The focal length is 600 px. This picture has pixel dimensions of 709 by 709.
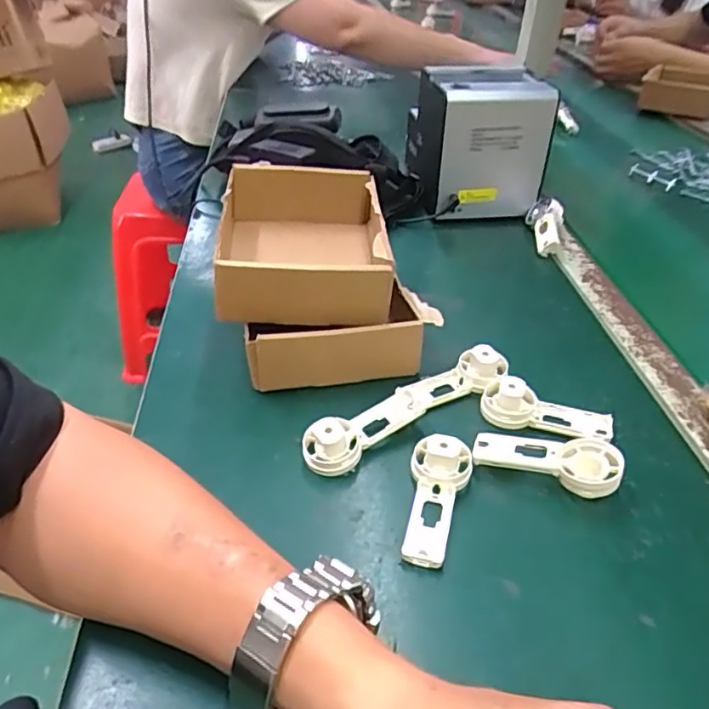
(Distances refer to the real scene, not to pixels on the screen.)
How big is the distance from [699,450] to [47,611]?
3.530 feet

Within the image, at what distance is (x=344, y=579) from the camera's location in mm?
291

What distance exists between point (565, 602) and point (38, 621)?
1.02m

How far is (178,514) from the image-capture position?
0.30 m

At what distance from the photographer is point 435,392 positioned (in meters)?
0.47

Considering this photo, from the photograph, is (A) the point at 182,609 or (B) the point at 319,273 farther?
(B) the point at 319,273

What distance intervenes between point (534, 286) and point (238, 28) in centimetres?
75.2

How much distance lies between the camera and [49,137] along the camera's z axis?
2022 millimetres

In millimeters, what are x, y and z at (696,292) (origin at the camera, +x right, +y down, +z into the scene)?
(550, -99, 969)

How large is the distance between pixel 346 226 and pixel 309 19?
75.4 cm

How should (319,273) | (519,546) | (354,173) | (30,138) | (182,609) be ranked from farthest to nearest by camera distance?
(30,138)
(354,173)
(319,273)
(519,546)
(182,609)

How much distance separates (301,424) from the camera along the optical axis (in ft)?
1.43

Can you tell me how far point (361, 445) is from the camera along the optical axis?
0.42m

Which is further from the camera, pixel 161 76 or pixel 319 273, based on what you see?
pixel 161 76

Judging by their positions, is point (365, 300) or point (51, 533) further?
point (365, 300)

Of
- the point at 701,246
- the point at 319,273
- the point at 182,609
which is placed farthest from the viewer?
the point at 701,246

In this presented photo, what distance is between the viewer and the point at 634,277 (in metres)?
1.02

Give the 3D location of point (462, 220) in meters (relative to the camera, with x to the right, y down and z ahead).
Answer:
(0.129, -0.159, 0.716)

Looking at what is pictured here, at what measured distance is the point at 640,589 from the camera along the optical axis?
0.34 m

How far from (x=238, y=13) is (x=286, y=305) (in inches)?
31.70

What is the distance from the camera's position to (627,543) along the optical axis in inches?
14.42

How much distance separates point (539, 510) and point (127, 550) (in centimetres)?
24.7

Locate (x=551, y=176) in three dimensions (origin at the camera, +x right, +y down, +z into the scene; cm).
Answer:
(34.2, -30.9, 104.8)
